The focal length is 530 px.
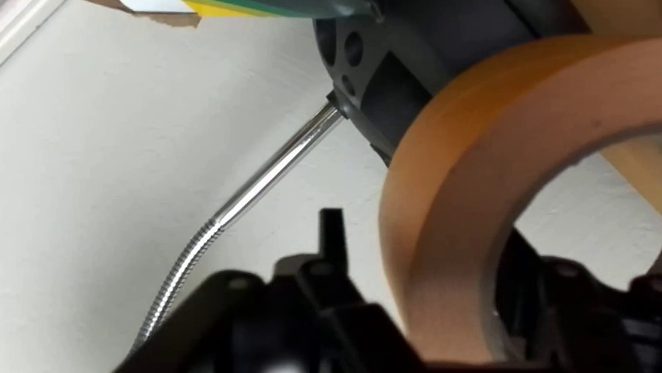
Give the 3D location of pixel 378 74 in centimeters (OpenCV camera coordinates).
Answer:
(2.0, -4.8, 23.1)

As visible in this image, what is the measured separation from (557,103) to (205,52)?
334 mm

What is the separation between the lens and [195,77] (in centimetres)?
40.9

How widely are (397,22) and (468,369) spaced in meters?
0.152

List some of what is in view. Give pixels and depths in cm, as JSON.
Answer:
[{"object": "tape", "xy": [466, 196], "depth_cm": 12.5}]

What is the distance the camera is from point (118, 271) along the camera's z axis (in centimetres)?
42.6

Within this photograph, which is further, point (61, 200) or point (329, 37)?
point (61, 200)

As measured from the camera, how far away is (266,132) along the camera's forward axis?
15.51 inches

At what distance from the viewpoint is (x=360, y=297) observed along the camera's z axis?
4.49 inches

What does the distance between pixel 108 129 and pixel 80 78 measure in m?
0.051

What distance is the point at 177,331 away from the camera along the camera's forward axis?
0.100 metres

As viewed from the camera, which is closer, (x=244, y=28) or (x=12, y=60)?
(x=244, y=28)

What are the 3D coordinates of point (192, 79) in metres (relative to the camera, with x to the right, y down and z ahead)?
(-0.107, -0.083, 0.410)

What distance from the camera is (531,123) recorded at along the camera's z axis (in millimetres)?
120

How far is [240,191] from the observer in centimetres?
30.0

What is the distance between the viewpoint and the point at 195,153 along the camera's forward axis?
16.07 inches

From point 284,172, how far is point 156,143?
0.545ft

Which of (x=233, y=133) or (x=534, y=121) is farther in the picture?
(x=233, y=133)
